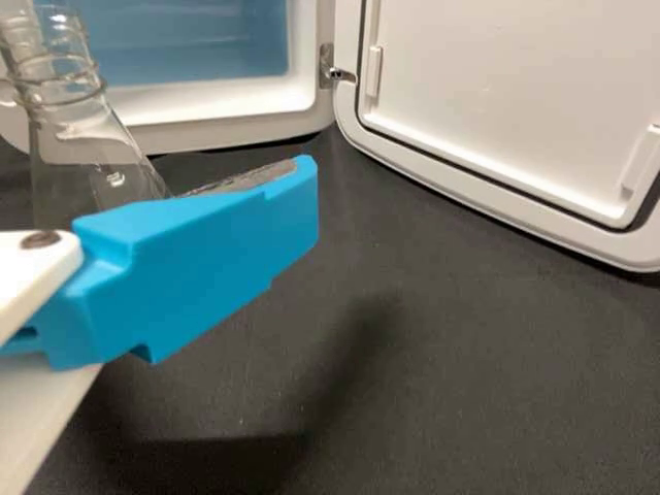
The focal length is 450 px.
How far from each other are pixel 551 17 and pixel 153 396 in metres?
0.271

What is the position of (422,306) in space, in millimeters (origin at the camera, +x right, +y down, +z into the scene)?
(53, 32, 247)

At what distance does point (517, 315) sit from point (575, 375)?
0.041 metres

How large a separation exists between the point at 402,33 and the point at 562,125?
12.2 cm

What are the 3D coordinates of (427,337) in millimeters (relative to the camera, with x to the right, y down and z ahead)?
(52, 46, 231)

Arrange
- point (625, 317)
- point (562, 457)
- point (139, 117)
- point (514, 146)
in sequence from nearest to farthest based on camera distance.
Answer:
point (562, 457)
point (625, 317)
point (514, 146)
point (139, 117)

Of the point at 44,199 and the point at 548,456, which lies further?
the point at 44,199

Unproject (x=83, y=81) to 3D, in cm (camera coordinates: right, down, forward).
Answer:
(-10.5, -7.2, 19.6)

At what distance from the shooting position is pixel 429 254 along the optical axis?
0.924ft

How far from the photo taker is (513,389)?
0.683ft

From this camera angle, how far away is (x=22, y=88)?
0.618 ft

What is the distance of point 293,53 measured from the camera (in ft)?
1.382

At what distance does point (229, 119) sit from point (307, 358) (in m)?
0.232

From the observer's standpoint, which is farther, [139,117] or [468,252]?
[139,117]

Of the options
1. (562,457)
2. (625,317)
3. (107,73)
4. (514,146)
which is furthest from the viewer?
(107,73)

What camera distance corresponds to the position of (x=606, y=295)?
0.257 m

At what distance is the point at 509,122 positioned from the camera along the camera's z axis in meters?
0.274

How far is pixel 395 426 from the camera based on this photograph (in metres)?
0.192

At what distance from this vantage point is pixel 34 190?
8.53 inches

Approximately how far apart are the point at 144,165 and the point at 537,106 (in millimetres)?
218

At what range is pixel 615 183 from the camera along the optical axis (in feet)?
0.806

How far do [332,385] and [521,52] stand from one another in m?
0.208

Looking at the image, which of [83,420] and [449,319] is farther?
[449,319]
